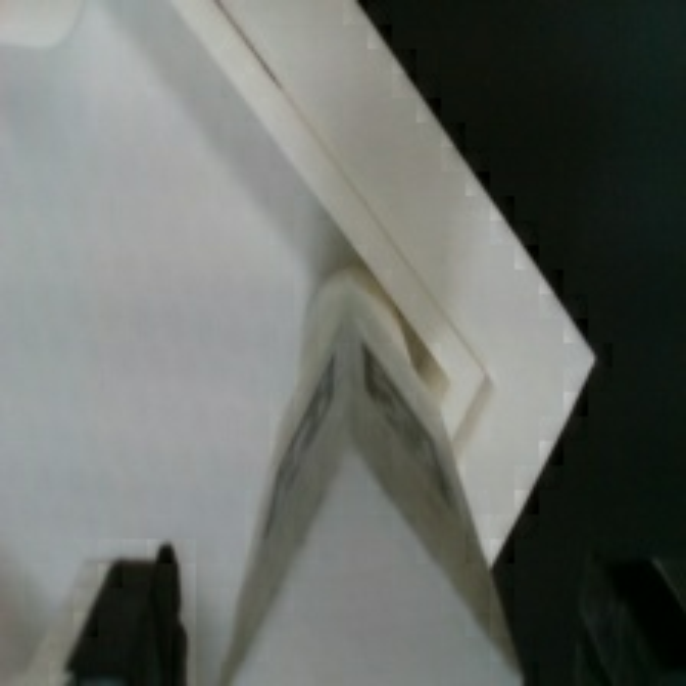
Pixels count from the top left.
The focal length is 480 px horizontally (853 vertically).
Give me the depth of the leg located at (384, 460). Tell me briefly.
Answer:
70 millimetres, roughly.
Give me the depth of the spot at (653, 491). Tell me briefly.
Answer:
172 millimetres, roughly.
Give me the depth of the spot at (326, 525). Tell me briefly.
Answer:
63 millimetres, roughly.
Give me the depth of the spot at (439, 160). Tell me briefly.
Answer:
126 millimetres, roughly.
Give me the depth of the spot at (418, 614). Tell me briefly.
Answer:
66 millimetres, roughly.
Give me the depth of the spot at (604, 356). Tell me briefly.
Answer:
164 millimetres, roughly.
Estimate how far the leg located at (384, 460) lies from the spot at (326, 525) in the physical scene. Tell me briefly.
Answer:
Roughly 11 millimetres in a straight line.
